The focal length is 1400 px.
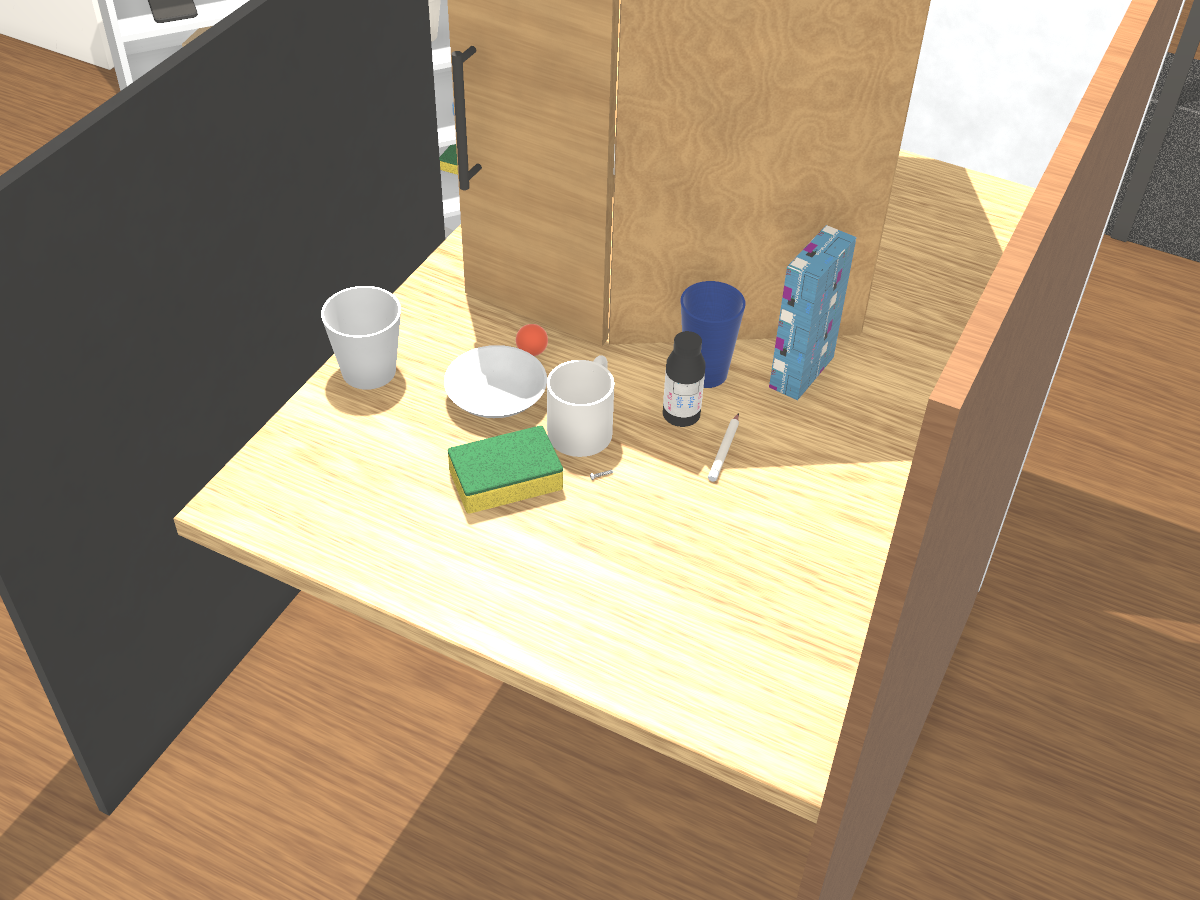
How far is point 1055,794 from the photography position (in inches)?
88.47

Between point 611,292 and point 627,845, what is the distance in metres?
0.97

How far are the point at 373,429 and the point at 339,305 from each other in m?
0.15

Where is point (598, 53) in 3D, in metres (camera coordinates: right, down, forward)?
(-0.001, -0.391, 1.386)

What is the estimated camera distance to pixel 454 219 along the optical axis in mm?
3244

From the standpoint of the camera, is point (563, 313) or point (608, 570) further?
point (563, 313)

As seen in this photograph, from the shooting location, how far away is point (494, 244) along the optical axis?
163.6 centimetres

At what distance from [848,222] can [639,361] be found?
0.939ft

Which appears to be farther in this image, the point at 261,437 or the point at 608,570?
the point at 261,437

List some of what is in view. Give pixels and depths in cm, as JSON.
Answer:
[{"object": "sponge", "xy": [505, 469], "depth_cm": 147.1}, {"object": "cup", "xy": [713, 334], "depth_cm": 154.3}]

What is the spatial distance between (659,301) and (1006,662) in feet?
3.79

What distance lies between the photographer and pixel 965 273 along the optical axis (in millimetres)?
1770

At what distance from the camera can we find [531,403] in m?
1.55

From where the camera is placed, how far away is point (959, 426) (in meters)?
0.90

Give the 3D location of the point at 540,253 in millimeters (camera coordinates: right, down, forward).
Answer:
(-68, -225, 1608)

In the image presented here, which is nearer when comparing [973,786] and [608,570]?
[608,570]

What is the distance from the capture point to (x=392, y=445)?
1.54m

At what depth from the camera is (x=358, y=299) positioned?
5.224ft
